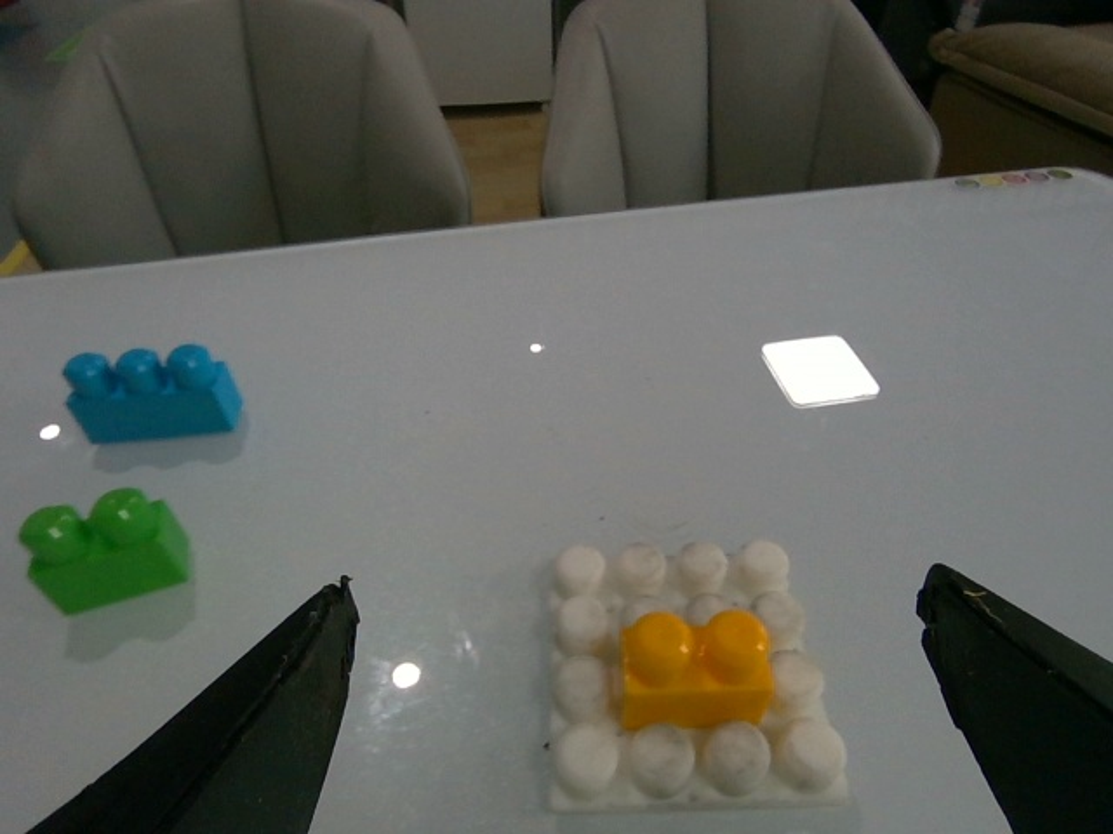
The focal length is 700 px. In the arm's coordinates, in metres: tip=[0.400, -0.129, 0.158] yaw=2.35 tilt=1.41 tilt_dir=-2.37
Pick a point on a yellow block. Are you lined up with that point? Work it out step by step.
Yellow block: at (696, 669)
Where the gripper would land if lowered vertically: below the image
Offset right in the image ~ 0.057 m
Offset up in the image ~ 0.096 m
Image right, in the arm's axes = (cos(yaw), sin(yaw)) = (cos(2.35), sin(2.35)) = (-0.703, 0.711)
Image up, in the arm's axes = (-sin(yaw), cos(yaw)) = (-0.711, -0.703)
Move = offset right * image right + offset up * image up = 0.057 * (-0.703, 0.711) + 0.096 * (-0.711, -0.703) = (-0.108, -0.027) m
New position = tip + move = (0.400, -0.129) + (-0.108, -0.027) = (0.292, -0.156) m
Length of the move = sqrt((-0.108)**2 + (-0.027)**2) = 0.111 m
Lined up (within 0.02 m)? 0.111 >= 0.02, so no
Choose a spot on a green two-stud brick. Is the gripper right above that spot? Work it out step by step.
Green two-stud brick: at (105, 551)
Where the gripper would land if lowered vertically: below the image
Offset right in the image ~ -0.234 m
Offset up in the image ~ 0.170 m
Image right, in the arm's axes = (cos(yaw), sin(yaw)) = (cos(2.35), sin(2.35)) = (-0.703, 0.711)
Image up, in the arm's axes = (-sin(yaw), cos(yaw)) = (-0.711, -0.703)
Move = offset right * image right + offset up * image up = -0.234 * (-0.703, 0.711) + 0.170 * (-0.711, -0.703) = (0.044, -0.286) m
New position = tip + move = (0.400, -0.129) + (0.044, -0.286) = (0.444, -0.415) m
Length of the move = sqrt(0.044**2 + (-0.286)**2) = 0.289 m
Lined up (within 0.02 m)? 0.289 >= 0.02, so no
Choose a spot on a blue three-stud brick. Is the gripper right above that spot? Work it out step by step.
Blue three-stud brick: at (146, 395)
Where the gripper would land if lowered vertically: below the image
Offset right in the image ~ -0.266 m
Offset up in the image ~ 0.294 m
Image right, in the arm's axes = (cos(yaw), sin(yaw)) = (cos(2.35), sin(2.35)) = (-0.703, 0.711)
Image up, in the arm's axes = (-sin(yaw), cos(yaw)) = (-0.711, -0.703)
Move = offset right * image right + offset up * image up = -0.266 * (-0.703, 0.711) + 0.294 * (-0.711, -0.703) = (-0.022, -0.396) m
New position = tip + move = (0.400, -0.129) + (-0.022, -0.396) = (0.378, -0.525) m
Length of the move = sqrt((-0.022)**2 + (-0.396)**2) = 0.397 m
Lined up (within 0.02 m)? 0.397 >= 0.02, so no
